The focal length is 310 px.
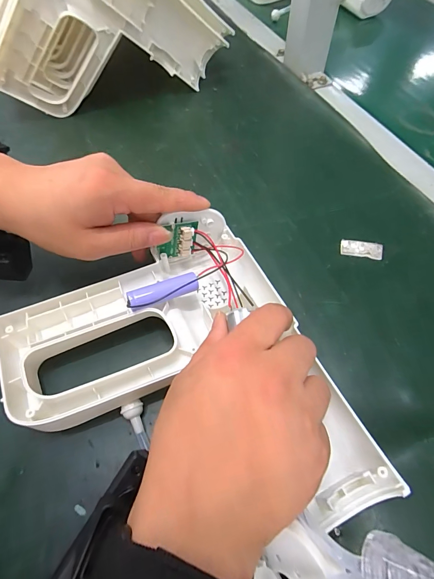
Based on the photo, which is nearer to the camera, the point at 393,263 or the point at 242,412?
the point at 242,412

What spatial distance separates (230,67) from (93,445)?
47.6cm

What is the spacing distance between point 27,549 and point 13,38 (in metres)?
0.44

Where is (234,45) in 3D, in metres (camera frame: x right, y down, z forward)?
(0.026, -0.359, 0.462)

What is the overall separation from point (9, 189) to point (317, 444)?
0.22 meters

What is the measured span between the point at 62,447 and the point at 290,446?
0.15m

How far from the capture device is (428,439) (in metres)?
0.19

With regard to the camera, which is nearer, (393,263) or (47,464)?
(47,464)

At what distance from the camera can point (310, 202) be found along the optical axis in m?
0.30

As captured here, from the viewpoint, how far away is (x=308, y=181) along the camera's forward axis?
1.035ft

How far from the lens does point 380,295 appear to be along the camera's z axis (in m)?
0.25

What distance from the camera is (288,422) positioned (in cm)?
13.6

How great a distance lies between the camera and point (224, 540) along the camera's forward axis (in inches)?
4.58

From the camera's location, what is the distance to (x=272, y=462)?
0.13 meters

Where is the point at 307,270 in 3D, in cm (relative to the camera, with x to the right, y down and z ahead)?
(7.7, -1.6, 26.6)

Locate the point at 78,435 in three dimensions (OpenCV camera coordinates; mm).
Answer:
(-92, 96, 207)

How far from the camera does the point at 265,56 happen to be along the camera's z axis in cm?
43.9

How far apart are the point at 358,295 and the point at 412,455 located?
114 millimetres

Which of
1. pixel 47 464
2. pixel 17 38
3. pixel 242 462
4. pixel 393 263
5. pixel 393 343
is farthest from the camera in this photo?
pixel 17 38

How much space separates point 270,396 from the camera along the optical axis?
0.14 m

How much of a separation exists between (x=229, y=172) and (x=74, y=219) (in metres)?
0.19

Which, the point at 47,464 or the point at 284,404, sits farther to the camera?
the point at 47,464

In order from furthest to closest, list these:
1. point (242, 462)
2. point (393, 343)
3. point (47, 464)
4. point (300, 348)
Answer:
point (393, 343)
point (47, 464)
point (300, 348)
point (242, 462)
